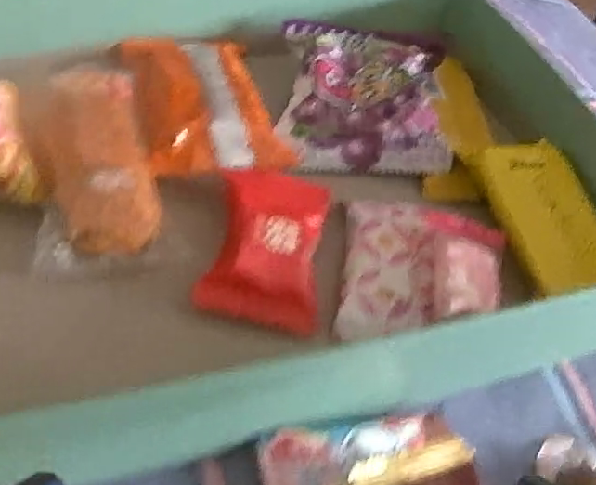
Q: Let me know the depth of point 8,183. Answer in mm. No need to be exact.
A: 269 millimeters
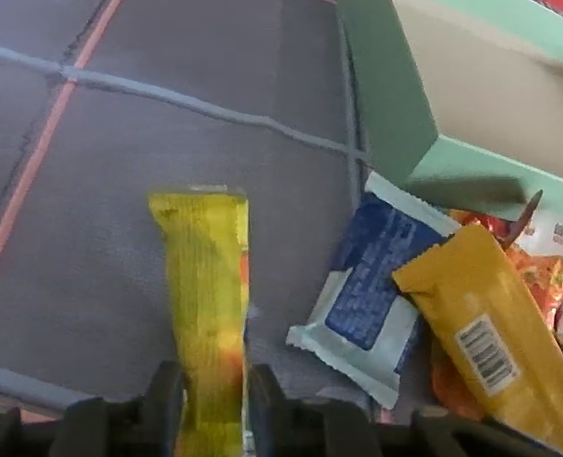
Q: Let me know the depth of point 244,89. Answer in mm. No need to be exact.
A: 295 millimeters
